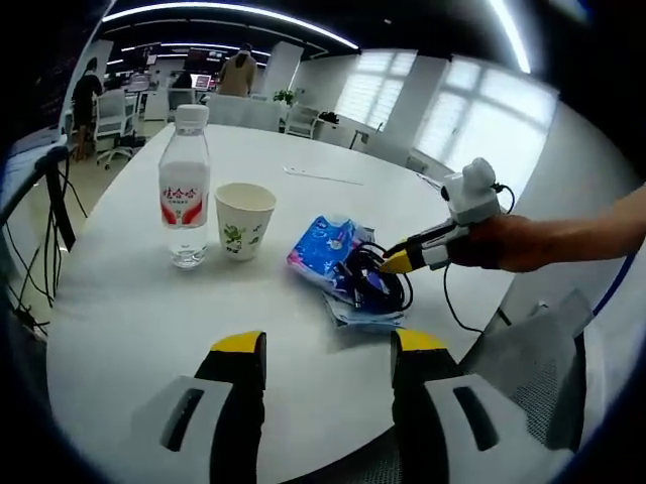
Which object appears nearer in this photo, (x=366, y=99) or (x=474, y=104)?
(x=474, y=104)

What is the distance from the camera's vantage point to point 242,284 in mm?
227

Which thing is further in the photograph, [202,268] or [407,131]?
[407,131]

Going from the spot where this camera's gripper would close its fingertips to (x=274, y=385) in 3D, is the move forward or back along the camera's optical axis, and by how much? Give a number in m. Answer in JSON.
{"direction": "forward", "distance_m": 0.027}

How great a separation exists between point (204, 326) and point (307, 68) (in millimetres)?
7234

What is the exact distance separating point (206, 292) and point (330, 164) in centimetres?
68.9

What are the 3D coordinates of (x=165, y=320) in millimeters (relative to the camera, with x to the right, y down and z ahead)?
(-160, 77, 151)

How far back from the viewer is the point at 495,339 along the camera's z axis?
26.7cm

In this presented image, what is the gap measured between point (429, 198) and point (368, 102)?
3.45m

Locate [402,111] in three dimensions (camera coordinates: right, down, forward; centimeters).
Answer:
(116.6, -207.3, 281.3)

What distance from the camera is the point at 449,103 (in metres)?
2.16

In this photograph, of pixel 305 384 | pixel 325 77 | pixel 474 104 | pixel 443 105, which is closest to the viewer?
pixel 305 384

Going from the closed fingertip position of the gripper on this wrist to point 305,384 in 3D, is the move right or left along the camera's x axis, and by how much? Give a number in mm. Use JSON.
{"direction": "left", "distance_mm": 19}

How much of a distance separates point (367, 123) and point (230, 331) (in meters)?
4.12

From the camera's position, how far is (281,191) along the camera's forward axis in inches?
17.87

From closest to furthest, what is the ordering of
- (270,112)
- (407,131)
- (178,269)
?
(178,269) < (270,112) < (407,131)

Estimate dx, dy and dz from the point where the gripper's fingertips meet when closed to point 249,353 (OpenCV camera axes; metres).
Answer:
(-0.035, 0.003, -0.039)

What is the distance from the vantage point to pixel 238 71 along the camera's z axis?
1743mm

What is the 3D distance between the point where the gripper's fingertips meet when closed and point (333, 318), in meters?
0.10

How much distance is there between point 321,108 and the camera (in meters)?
4.53

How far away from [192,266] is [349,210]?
1.205 feet

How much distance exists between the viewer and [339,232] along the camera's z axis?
1.048ft

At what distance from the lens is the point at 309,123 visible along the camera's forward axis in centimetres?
315.7

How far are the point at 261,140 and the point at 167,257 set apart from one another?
71.7cm

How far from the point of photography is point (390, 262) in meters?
0.28

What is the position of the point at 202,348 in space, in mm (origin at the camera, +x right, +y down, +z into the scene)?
(-115, 98, 151)

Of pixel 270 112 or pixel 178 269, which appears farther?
pixel 270 112
